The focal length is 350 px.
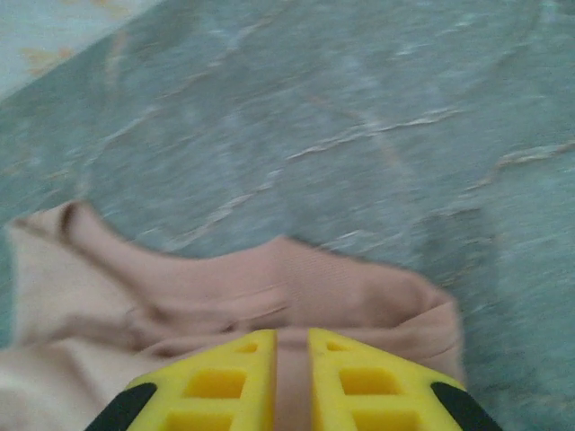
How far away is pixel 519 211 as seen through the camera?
115 millimetres

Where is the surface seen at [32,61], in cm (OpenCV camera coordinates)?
(-16.8, -9.8, 22.6)

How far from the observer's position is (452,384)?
63 mm

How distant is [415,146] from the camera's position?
0.427 ft

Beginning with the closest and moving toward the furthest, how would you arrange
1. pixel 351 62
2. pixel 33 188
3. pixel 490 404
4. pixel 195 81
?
pixel 490 404, pixel 351 62, pixel 195 81, pixel 33 188

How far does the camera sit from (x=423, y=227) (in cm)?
12.7

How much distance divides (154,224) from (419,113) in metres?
0.132

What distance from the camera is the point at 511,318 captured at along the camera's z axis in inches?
4.49

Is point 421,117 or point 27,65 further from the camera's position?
point 27,65

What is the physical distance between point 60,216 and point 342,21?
0.186 meters

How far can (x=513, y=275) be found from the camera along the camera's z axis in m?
0.115

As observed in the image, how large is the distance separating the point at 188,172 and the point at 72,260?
0.090m

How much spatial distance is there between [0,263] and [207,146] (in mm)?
172

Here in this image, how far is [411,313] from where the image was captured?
0.404 ft

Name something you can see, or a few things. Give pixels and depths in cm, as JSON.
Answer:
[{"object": "pink tee", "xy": [342, 287], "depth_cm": 13.4}]

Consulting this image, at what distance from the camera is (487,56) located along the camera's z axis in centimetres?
12.3

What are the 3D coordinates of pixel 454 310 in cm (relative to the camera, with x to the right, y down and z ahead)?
(5.6, 3.4, 12.0)

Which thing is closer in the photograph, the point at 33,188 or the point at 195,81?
the point at 195,81
